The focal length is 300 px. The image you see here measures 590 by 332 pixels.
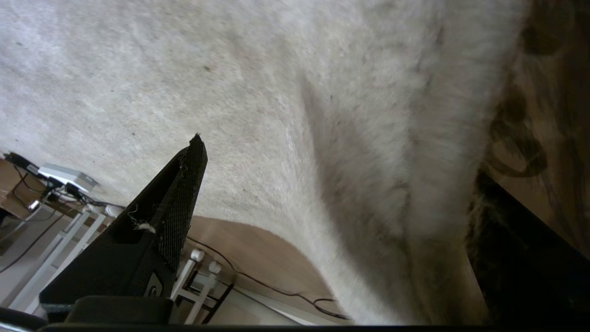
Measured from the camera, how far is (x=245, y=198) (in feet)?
1.456

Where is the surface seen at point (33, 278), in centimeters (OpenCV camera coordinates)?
(-97.8, 41.1, 112.7)

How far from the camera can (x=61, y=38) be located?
275 millimetres

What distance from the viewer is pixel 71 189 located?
81.2 cm

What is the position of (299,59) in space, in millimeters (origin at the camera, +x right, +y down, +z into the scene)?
(4, -70, 189)

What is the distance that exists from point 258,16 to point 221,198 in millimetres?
356

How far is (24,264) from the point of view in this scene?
1220 millimetres

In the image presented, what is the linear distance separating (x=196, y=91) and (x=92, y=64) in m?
0.122

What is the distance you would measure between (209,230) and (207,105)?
0.629m

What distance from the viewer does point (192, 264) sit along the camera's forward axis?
1166 mm

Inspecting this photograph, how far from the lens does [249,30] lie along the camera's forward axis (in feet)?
0.609

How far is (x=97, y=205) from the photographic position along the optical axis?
1145 mm

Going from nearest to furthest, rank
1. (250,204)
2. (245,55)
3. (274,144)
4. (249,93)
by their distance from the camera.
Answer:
(245,55) → (249,93) → (274,144) → (250,204)

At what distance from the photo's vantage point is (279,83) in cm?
21.4

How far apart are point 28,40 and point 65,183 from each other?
672mm

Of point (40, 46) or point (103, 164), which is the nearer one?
point (40, 46)

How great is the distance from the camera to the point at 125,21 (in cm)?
22.1

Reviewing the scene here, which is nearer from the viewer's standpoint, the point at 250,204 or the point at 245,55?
the point at 245,55

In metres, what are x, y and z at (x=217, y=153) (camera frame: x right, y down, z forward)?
(-0.088, -0.019, 0.352)

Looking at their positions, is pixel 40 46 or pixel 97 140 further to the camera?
pixel 97 140

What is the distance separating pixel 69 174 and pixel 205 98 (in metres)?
0.745

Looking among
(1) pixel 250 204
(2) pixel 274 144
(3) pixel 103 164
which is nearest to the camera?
(2) pixel 274 144

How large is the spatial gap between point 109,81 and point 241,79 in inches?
6.75
